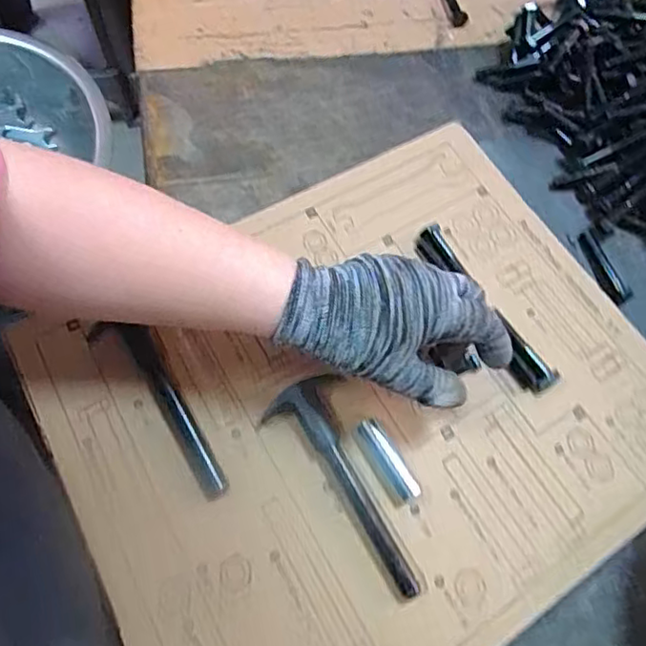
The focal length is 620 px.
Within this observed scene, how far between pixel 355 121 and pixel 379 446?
273mm

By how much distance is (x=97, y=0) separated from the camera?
1.084 metres

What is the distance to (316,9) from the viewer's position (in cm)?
56.0

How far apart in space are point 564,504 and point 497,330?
0.411 feet

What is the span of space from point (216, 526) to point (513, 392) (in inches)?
8.16

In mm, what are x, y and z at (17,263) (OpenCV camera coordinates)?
(-153, -30, 299)

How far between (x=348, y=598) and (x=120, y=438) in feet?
0.523

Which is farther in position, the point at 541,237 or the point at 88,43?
the point at 88,43

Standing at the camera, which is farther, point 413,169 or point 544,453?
point 413,169

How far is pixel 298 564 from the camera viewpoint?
37.4 centimetres

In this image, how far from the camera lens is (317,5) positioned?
22.18 inches

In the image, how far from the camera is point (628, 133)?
1.628ft

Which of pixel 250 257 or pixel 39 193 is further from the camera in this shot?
pixel 250 257

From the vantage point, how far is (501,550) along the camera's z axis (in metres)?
0.392

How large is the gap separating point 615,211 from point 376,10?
29.0cm

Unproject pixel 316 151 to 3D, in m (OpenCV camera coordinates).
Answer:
(-0.006, -0.145, 0.500)

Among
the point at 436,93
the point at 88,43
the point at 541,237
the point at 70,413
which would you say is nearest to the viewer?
the point at 70,413

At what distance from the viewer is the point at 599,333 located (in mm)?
455

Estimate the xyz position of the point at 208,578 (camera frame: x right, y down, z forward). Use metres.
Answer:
(-0.064, 0.137, 0.365)

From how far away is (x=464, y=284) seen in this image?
0.359 meters

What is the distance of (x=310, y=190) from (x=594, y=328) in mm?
227

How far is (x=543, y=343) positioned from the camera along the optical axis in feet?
1.465

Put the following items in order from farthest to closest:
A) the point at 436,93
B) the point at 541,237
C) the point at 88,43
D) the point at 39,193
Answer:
the point at 88,43 → the point at 436,93 → the point at 541,237 → the point at 39,193
